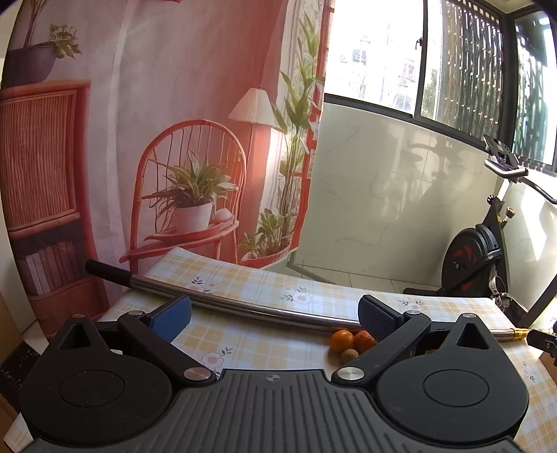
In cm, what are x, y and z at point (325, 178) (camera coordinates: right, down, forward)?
(28.8, -32.1, 140.4)

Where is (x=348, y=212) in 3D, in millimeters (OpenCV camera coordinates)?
(432, -137, 1462)

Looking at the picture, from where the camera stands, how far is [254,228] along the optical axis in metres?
1.042

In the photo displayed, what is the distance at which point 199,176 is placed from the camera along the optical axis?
72.1 centimetres

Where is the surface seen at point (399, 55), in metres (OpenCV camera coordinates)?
(0.760, -1.093, 1.161)

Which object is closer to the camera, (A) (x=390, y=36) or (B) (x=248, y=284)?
(B) (x=248, y=284)

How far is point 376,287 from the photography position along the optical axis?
1.489 meters

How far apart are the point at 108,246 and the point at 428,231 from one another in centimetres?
164.8

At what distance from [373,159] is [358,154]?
0.288 ft

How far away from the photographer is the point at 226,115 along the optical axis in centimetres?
71.0

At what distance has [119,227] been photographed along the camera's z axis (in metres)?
0.562

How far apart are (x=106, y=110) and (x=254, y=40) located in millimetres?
525

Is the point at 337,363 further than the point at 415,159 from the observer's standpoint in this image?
No

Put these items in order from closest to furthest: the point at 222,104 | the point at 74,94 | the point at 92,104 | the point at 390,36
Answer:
the point at 74,94 → the point at 92,104 → the point at 222,104 → the point at 390,36

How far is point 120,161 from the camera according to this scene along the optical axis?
0.504 m

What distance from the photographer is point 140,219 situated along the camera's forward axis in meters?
0.610

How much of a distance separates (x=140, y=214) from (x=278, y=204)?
0.630m

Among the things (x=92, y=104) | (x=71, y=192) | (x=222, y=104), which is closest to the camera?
(x=92, y=104)

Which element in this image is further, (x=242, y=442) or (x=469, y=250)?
(x=469, y=250)

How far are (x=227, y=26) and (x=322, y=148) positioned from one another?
88.6 centimetres

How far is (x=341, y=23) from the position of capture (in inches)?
44.61

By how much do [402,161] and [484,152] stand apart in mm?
626

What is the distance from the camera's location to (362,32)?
3.741ft
